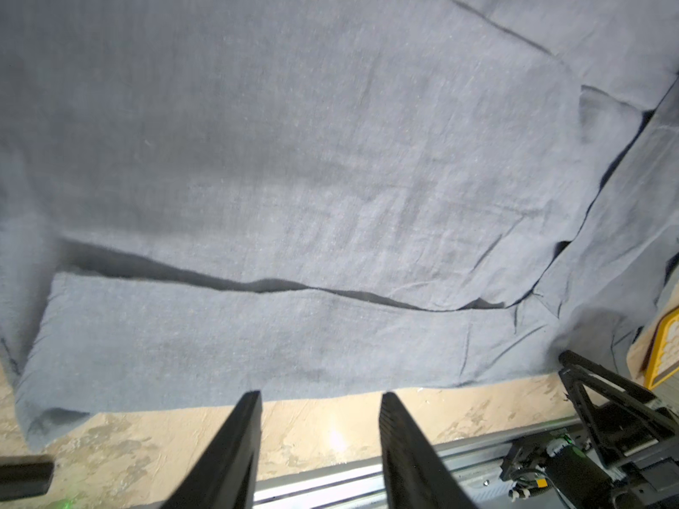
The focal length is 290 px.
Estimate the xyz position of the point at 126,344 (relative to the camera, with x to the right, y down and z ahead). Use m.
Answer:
(-0.111, 0.043, 0.141)

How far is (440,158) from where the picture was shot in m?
0.176

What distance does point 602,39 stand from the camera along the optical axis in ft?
0.643

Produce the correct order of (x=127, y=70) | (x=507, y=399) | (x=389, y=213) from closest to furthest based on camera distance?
(x=127, y=70) < (x=389, y=213) < (x=507, y=399)

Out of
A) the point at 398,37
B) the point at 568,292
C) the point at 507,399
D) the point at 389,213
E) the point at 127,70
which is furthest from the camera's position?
the point at 507,399

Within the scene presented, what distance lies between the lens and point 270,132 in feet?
0.439

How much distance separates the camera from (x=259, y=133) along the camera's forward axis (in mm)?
132

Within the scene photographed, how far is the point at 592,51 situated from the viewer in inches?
7.63

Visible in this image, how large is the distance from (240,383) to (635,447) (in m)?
0.353

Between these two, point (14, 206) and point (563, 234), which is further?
point (563, 234)

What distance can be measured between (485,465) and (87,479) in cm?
45.8

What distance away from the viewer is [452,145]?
175 mm

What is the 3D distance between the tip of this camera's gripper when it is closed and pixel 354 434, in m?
0.211

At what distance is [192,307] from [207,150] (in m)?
0.076

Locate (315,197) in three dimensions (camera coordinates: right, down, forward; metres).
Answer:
(-0.014, -0.029, 0.152)

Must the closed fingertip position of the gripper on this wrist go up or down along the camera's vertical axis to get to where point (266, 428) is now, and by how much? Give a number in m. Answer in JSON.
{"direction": "down", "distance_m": 0.080}

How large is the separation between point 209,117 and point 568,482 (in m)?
0.587

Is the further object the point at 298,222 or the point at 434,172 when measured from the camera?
the point at 434,172

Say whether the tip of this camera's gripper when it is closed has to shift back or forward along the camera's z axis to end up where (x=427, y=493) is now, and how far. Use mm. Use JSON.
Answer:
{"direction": "back", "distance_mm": 35}

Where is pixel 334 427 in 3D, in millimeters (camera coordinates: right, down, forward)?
(-6, 144, 259)

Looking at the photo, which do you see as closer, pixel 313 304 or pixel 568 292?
pixel 313 304

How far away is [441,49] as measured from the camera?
15.3cm

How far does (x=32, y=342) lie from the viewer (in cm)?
12.7

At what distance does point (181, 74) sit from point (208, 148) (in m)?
0.029

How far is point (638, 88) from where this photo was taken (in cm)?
22.1

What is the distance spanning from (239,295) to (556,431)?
21.35 inches

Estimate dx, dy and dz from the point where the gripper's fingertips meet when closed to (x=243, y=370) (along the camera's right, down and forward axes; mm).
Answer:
(-51, 17, 75)
